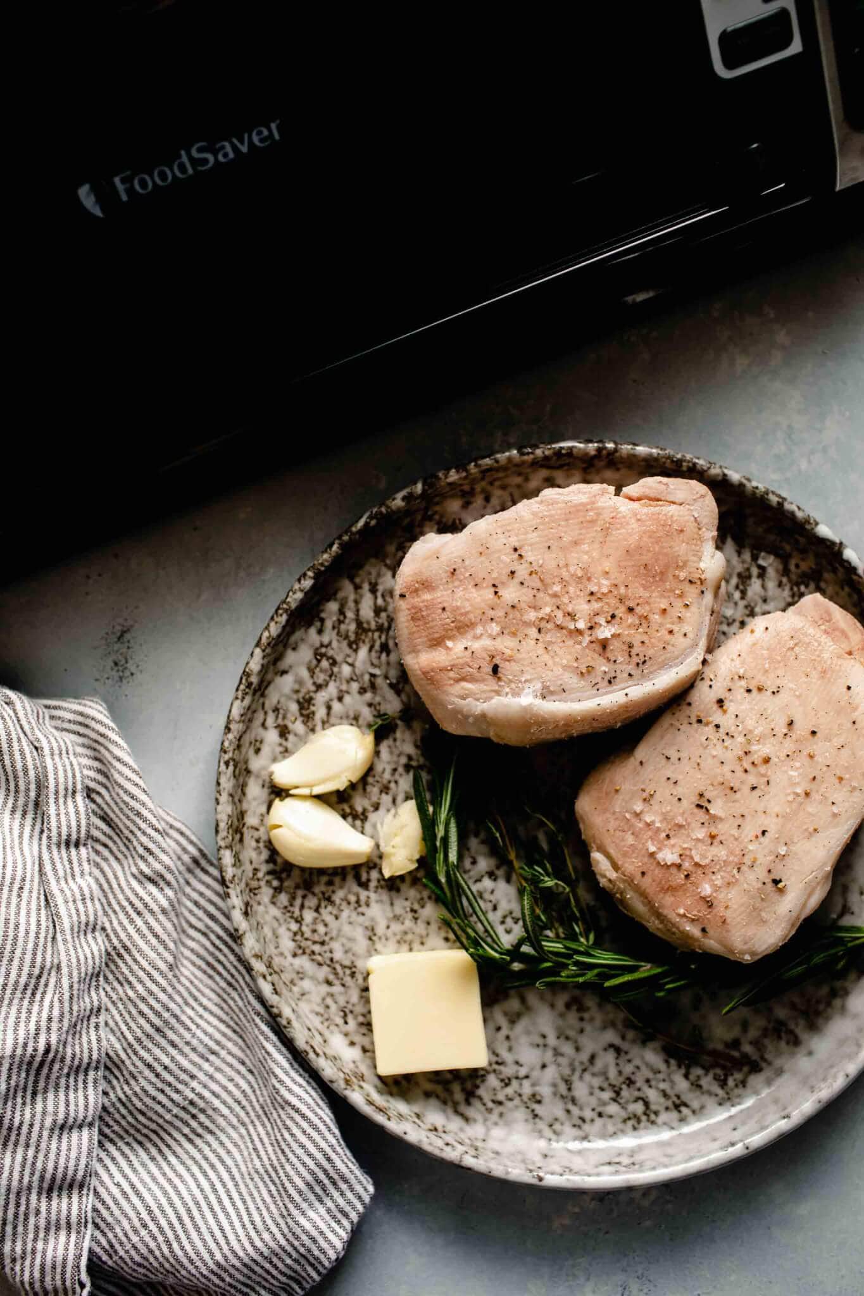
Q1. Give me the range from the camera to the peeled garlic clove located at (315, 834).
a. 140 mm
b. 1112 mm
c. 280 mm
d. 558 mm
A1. d

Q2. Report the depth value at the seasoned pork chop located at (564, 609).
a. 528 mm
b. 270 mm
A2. a

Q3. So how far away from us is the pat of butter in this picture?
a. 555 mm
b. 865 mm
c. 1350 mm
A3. a

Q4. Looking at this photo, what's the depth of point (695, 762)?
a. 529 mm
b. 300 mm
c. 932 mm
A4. a

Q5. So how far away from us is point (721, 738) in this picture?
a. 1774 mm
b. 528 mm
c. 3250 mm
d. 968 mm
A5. b

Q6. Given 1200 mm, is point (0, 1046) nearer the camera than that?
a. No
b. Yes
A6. b

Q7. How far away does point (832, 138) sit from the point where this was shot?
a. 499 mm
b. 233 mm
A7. a

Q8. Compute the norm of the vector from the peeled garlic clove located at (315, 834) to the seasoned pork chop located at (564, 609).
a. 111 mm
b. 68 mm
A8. a

